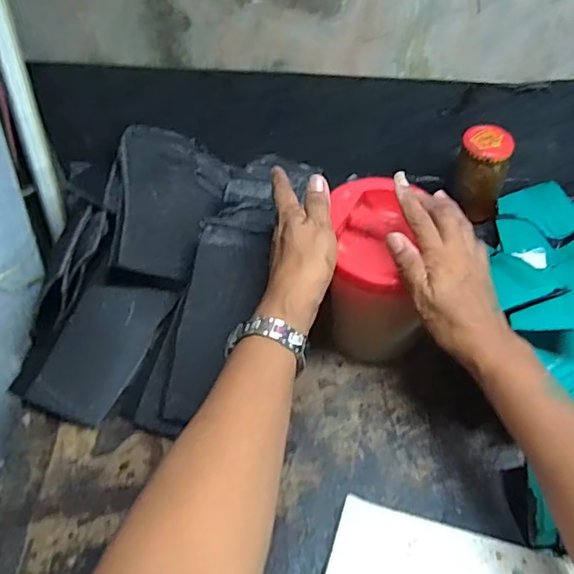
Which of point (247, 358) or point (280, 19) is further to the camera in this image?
point (280, 19)

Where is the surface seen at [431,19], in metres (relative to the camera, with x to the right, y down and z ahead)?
(0.164, -0.302, 0.569)

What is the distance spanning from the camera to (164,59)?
24.90 inches

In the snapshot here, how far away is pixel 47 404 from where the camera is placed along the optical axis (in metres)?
0.522

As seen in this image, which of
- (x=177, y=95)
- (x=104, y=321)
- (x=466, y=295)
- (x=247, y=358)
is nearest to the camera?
(x=247, y=358)

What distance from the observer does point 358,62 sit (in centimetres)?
61.5

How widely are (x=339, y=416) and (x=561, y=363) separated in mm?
203

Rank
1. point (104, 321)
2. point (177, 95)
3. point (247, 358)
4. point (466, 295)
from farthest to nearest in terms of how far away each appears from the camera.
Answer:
point (177, 95), point (104, 321), point (466, 295), point (247, 358)

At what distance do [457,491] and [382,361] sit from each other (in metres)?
0.139

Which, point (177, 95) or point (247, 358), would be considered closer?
point (247, 358)

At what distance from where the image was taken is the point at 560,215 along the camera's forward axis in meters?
0.553

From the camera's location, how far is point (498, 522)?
16.83 inches

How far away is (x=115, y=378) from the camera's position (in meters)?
0.533

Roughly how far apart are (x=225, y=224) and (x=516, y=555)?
1.240 feet

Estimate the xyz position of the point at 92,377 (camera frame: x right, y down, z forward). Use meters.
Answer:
(-0.164, 0.077, 0.531)

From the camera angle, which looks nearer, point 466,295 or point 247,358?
point 247,358

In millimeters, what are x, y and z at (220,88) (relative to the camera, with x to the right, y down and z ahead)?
(-72, -236, 650)

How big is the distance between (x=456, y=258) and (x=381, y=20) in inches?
12.55

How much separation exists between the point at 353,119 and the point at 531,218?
258mm

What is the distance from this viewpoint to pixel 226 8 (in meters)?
0.580

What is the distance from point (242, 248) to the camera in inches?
20.89

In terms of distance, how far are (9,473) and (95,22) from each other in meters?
0.444

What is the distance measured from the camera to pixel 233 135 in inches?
26.80
